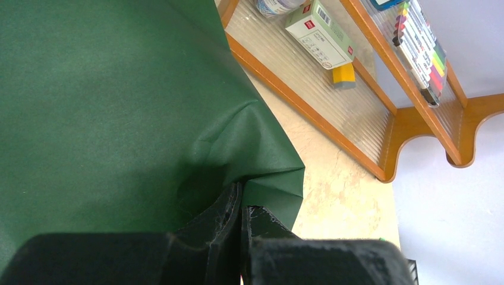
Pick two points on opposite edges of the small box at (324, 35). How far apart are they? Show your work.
Real size ≈ 5.8 cm
Edges: (306, 49), (337, 25)
Apparent size = √((337 − 306)² + (49 − 25)²) = 39 px
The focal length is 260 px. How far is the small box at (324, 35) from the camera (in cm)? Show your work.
Depth = focal length × real size / apparent size = 260 × 5.8 / 39 = 38.7 cm
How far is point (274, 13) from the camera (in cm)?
36.1
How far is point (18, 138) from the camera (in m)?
0.121
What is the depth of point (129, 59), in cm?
12.7
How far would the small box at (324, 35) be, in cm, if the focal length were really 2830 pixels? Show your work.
Depth = focal length × real size / apparent size = 2830 × 5.8 / 39 = 420.9 cm
